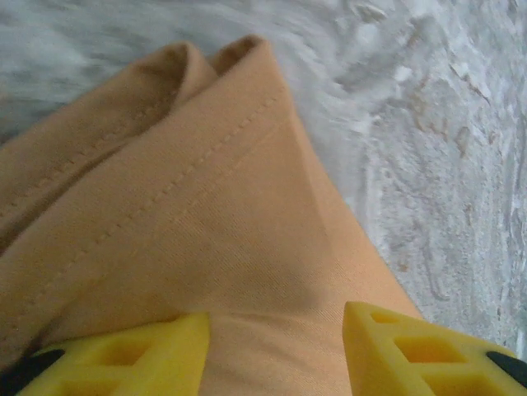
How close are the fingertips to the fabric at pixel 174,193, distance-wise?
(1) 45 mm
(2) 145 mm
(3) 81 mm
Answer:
(1) 45 mm
